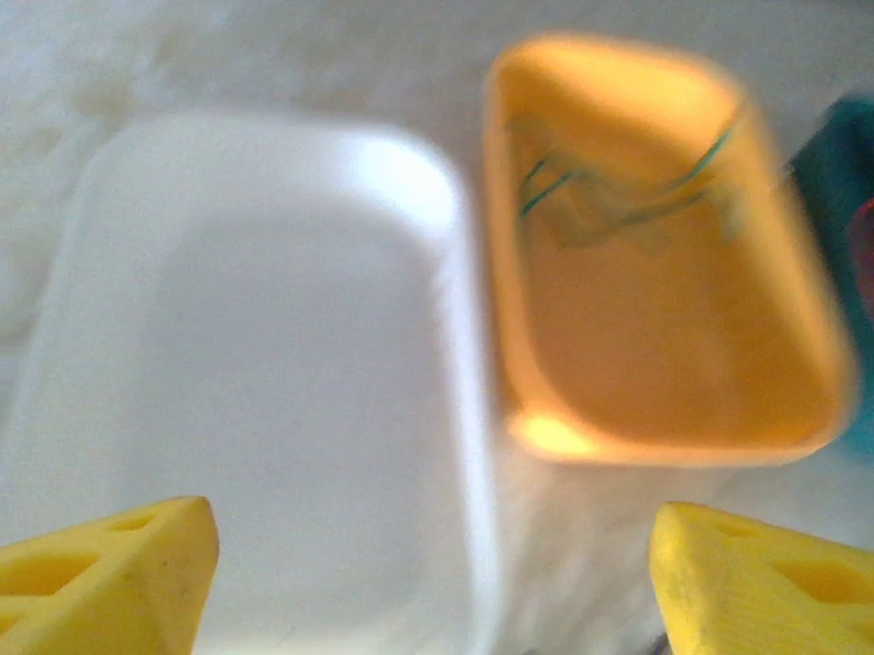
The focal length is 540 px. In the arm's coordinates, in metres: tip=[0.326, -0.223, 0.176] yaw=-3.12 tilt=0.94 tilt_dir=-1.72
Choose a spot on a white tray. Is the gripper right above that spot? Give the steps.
White tray: at (260, 337)
Where the gripper would land: (347, 571)
Gap right in the picture ≈ -0.052 m
Gap up in the picture ≈ 0.105 m
Picture right, in the arm's axes = (cos(yaw), sin(yaw)) = (cos(-3.12), sin(-3.12)) = (-1.000, -0.022)
Picture up, in the arm's axes = (-sin(yaw), cos(yaw)) = (0.022, -1.000)
Move = gap right × picture right + gap up × picture up = -0.052 × (-1.000, -0.022) + 0.105 × (0.022, -1.000) = (0.054, -0.104) m
Goal = tip + move = (0.326, -0.223) + (0.054, -0.104) = (0.380, -0.327) m
Distance to move = √(0.054² + (-0.104)²) = 0.117 m
Lined up (within 0.02 m)? 0.117 ≥ 0.02, so no
